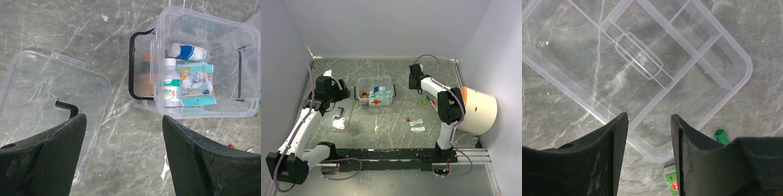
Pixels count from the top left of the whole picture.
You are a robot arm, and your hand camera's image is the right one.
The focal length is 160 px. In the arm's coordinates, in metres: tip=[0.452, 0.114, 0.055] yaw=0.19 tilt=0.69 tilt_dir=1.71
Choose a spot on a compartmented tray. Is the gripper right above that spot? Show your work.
Compartmented tray: pixel (644, 61)
Going straight down, the gripper lands at: (651, 103)
Error right in the picture ≈ -0.008 m
Error up in the picture ≈ 0.050 m
Picture right, in the arm's axes = (cos(yaw), sin(yaw)) = (cos(0.19), sin(0.19)) = (0.982, 0.189)
Picture up, in the arm's axes = (-sin(yaw), cos(yaw)) = (-0.189, 0.982)
Move = error right × picture right + error up × picture up = -0.008 × (0.982, 0.189) + 0.050 × (-0.189, 0.982) = (-0.017, 0.048) m
New position = tip + move = (0.452, 0.114) + (-0.017, 0.048) = (0.435, 0.162) m
Length of the move = √((-0.017)² + 0.048²) = 0.051 m
Lined up (within 0.02 m)? 0.051 ≥ 0.02, so no
